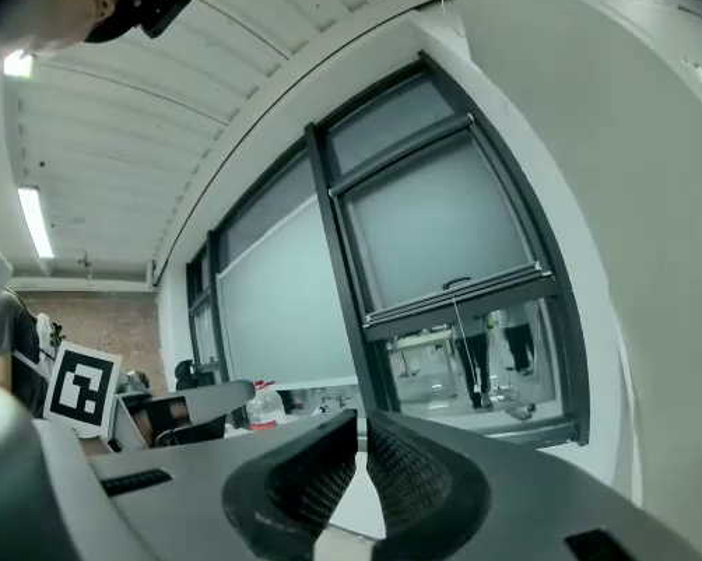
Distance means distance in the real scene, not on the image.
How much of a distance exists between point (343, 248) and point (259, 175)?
1.32 m

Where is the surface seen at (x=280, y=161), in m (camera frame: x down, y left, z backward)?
(-1.022, 0.599, -1.670)

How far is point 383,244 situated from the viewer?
1.08 meters

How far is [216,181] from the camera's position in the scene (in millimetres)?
1714

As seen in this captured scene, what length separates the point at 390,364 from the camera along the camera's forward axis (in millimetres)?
1025

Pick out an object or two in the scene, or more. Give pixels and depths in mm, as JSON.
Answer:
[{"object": "screen", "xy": [445, 221], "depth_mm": 919}]

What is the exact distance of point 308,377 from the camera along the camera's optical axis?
1.25 metres

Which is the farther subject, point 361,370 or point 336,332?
point 336,332

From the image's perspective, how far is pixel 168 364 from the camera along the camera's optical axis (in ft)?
7.68

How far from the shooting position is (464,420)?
2.599 feet

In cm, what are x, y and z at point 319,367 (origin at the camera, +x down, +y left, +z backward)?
(52.1, 19.3, -119.8)

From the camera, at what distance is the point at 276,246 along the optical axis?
1.57m

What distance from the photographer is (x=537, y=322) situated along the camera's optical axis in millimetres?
697

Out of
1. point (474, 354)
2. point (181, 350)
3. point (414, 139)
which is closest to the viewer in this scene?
point (474, 354)

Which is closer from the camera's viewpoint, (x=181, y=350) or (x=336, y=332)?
(x=336, y=332)

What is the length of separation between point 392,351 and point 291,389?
780 mm

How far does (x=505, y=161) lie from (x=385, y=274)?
744 millimetres

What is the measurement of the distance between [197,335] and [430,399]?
9.220ft
